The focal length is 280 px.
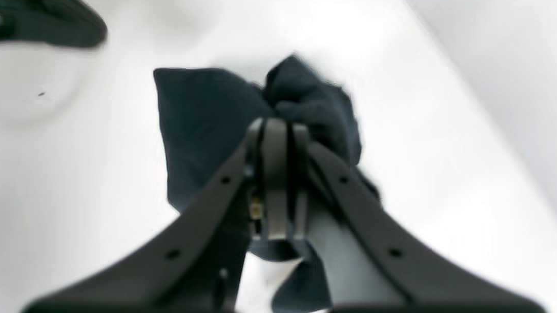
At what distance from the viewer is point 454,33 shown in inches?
18.03

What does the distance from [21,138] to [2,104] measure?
0.165 feet

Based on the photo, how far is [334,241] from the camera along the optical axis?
0.081 m

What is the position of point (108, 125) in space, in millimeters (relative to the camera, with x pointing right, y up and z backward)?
(-211, 39, -353)

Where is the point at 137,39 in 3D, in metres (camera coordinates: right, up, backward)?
(-0.192, 0.159, -0.383)

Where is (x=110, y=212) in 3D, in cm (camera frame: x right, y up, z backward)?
(-19.6, -6.5, -33.2)

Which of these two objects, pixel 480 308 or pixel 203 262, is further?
pixel 203 262

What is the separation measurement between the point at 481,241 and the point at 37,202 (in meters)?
0.573

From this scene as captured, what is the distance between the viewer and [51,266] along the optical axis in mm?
312

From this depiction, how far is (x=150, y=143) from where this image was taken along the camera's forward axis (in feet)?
1.168

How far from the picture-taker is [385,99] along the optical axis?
422mm

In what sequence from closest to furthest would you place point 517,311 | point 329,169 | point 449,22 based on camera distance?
point 517,311 → point 329,169 → point 449,22

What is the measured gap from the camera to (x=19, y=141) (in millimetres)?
334

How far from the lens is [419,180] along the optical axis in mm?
400

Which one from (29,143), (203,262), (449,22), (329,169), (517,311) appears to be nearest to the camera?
(517,311)

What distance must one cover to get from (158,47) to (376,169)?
346 mm

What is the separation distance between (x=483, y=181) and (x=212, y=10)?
47.9 cm

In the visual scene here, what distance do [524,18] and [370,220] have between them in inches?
19.68

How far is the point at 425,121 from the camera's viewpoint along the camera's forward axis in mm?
424

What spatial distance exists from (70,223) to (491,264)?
545 millimetres

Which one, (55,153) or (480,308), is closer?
(480,308)

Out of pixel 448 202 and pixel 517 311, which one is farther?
pixel 448 202

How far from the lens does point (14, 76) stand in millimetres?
349
